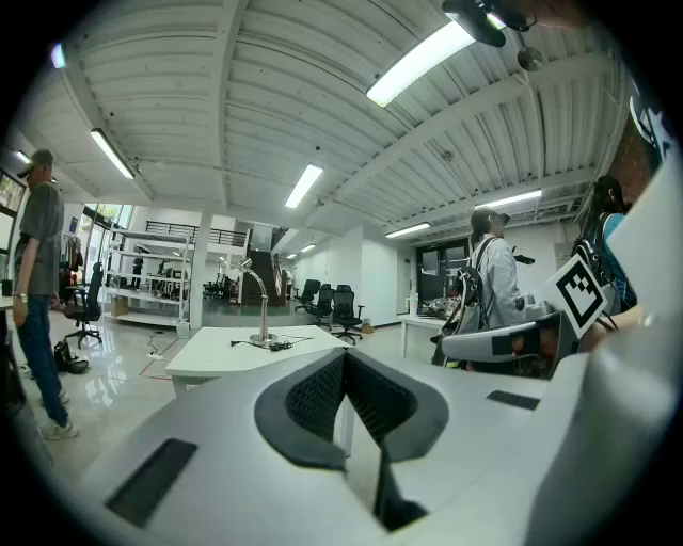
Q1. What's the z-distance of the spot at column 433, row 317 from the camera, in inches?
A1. 68.2 in

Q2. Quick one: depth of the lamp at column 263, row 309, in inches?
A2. 30.1 in

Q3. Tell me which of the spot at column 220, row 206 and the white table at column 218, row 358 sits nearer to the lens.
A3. The white table at column 218, row 358

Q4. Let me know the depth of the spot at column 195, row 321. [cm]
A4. 258.8 cm

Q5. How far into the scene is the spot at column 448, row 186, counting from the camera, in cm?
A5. 234.5 cm

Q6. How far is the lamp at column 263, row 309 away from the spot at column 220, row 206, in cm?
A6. 374.4 cm

